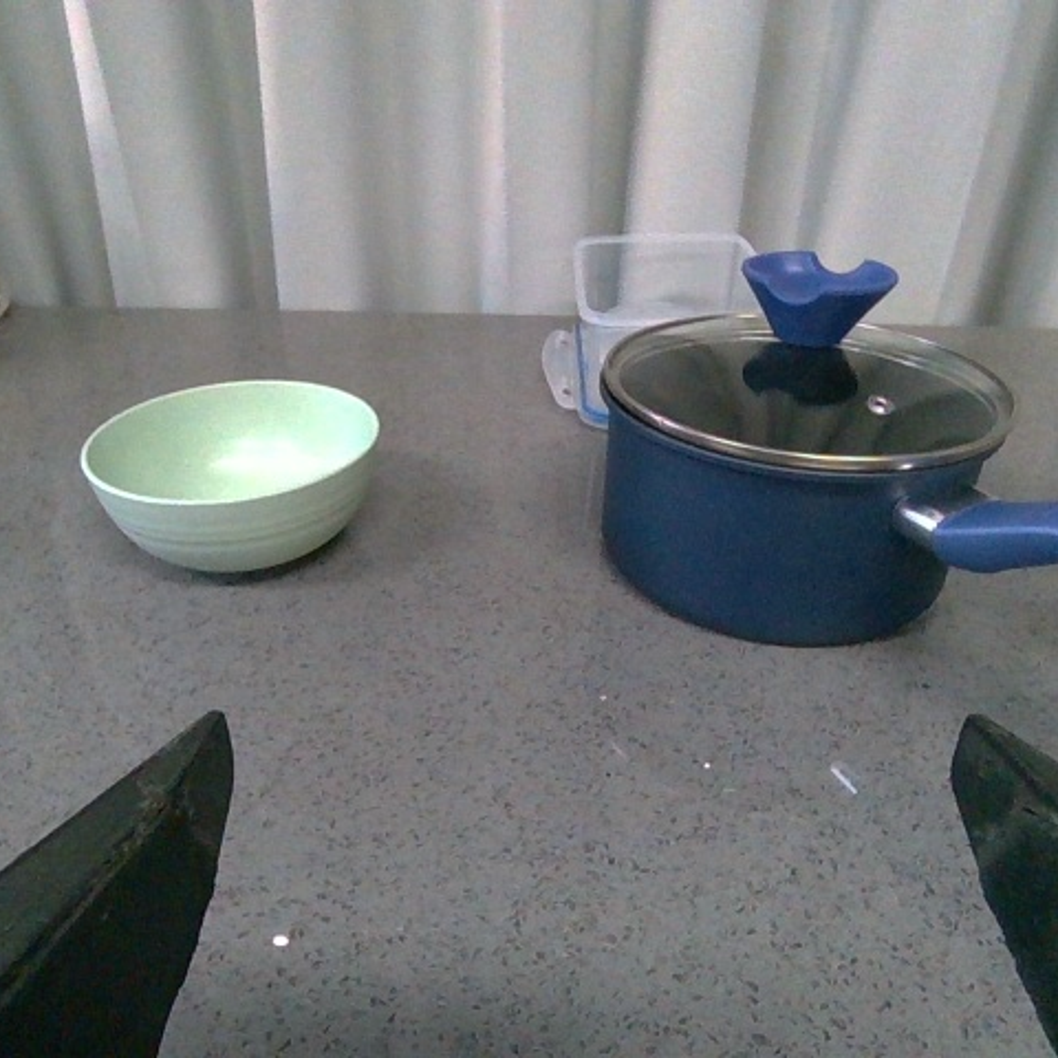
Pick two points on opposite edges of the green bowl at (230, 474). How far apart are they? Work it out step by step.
Real span ≈ 11.6 cm
Edges: (94, 492), (370, 461)
Span in the image = √((370 - 94)² + (492 - 461)²) = 278 px
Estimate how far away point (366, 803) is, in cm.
28.7
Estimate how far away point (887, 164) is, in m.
0.678
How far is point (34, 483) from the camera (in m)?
0.487
